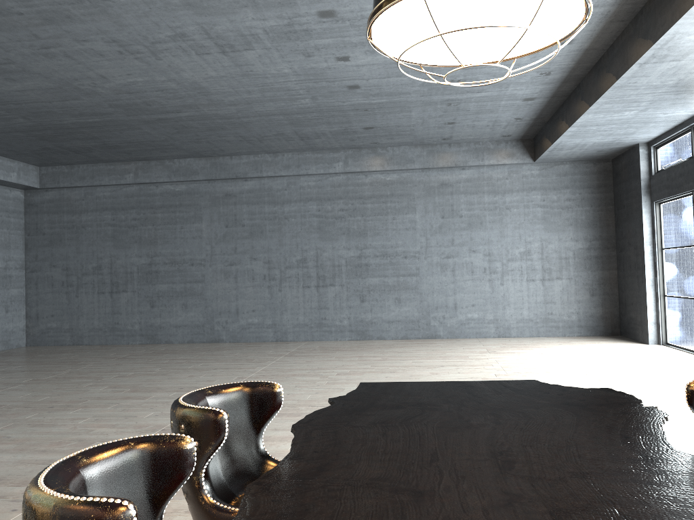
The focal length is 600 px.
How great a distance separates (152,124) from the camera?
1095cm

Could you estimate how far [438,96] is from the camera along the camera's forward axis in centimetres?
974

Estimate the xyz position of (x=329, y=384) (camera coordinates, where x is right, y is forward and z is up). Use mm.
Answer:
(-236, 8219, -1784)

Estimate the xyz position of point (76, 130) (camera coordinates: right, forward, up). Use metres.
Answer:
(-5.02, 11.17, 2.30)

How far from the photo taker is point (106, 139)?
11987mm

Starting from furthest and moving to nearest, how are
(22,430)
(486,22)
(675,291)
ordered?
(675,291) → (22,430) → (486,22)

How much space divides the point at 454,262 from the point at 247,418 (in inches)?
455

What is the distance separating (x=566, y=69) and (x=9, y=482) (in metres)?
8.25

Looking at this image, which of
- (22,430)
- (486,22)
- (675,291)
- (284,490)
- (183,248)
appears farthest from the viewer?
(183,248)

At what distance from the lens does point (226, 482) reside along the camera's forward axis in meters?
2.04

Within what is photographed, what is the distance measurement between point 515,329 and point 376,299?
312cm

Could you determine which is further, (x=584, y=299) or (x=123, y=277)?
(x=123, y=277)

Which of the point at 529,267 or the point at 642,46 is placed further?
the point at 529,267

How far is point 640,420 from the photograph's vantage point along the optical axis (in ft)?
7.16

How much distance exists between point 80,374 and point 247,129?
17.3ft

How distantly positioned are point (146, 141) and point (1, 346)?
237 inches

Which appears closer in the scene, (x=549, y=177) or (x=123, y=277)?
(x=549, y=177)

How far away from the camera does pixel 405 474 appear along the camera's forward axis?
167 cm

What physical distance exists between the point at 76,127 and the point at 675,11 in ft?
31.6

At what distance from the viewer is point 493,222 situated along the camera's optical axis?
13.3 metres

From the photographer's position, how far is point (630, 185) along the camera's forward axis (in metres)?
12.0

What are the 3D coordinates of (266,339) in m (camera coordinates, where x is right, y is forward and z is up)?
(-1.85, 13.86, -1.98)

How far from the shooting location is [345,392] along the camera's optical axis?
7612 mm
